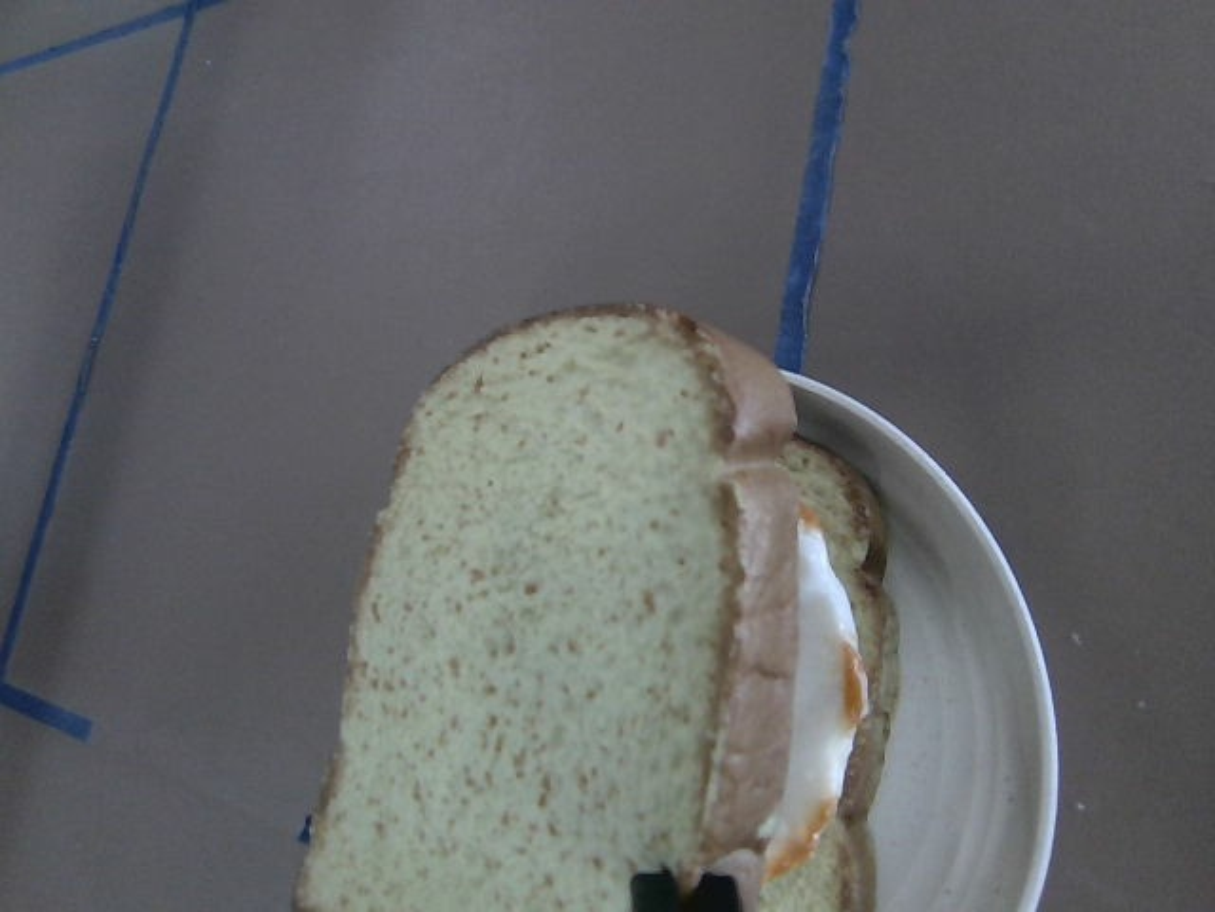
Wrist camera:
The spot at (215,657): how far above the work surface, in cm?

0.0 centimeters.

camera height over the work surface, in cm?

25.5 centimeters.

